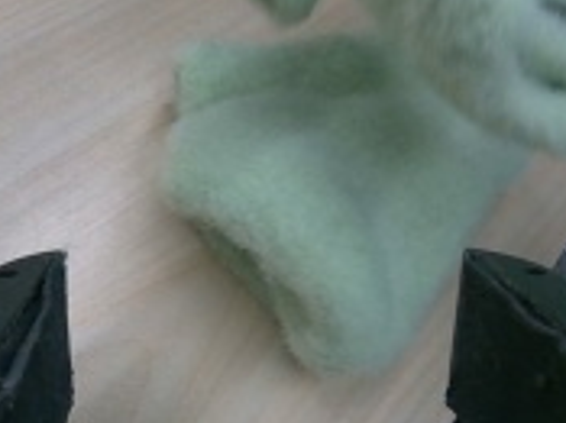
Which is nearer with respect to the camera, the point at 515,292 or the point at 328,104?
the point at 515,292

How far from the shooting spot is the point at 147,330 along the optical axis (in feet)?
0.478

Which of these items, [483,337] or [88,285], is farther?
[88,285]

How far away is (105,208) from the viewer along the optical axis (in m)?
0.157

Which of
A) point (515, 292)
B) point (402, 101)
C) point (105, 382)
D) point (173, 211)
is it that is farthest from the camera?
point (402, 101)

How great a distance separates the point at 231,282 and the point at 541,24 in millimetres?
82

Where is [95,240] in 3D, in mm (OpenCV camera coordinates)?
(-42, 6, 152)

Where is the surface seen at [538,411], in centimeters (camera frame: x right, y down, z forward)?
(2.9, 2.3, 8.2)

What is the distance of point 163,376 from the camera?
142 mm

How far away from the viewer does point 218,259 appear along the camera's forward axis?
0.534ft

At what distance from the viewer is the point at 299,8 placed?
13.9cm

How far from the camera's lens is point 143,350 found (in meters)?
0.143

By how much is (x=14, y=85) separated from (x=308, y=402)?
0.101m

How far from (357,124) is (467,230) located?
1.67 inches

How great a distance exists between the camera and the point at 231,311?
157 mm

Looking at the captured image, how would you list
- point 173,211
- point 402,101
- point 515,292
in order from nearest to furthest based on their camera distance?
point 515,292, point 173,211, point 402,101

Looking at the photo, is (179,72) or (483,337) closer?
(483,337)

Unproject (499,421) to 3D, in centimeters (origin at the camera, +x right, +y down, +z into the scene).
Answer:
(2.7, 2.7, 9.0)

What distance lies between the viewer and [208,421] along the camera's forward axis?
0.463 ft

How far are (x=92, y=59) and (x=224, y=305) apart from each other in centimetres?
7.3

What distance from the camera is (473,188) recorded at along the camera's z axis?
0.621 ft

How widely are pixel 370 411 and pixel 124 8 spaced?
0.408ft
